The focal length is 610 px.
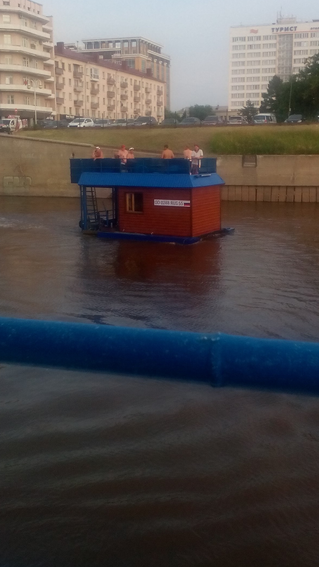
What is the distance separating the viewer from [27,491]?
14.4ft

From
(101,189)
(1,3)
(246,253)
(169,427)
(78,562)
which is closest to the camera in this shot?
(78,562)

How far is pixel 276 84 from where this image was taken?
7858 cm

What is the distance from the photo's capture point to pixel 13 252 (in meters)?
18.2

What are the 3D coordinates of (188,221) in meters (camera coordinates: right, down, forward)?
(0.91, -1.95, 19.25)

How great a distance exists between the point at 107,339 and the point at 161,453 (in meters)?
4.01

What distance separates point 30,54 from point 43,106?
657 centimetres

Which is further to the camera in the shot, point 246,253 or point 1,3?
point 1,3

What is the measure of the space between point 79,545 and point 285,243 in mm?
17241

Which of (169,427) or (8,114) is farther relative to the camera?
(8,114)

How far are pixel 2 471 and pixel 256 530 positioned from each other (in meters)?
1.96

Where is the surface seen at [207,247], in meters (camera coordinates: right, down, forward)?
(1.50, -1.12, 19.08)

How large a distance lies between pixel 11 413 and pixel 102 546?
2728 millimetres

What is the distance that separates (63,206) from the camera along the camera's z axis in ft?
111

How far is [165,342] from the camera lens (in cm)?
136

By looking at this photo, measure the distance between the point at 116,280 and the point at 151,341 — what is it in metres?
12.8

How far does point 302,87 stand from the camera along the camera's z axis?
184 ft

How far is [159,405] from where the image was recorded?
652cm

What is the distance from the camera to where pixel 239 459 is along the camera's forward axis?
516 centimetres

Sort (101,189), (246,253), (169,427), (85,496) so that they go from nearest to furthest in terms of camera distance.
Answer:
1. (85,496)
2. (169,427)
3. (246,253)
4. (101,189)

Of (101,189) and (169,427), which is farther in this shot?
(101,189)

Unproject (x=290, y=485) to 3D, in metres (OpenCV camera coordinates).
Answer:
(1.00, 1.53, 4.65)

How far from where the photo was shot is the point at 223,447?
540cm
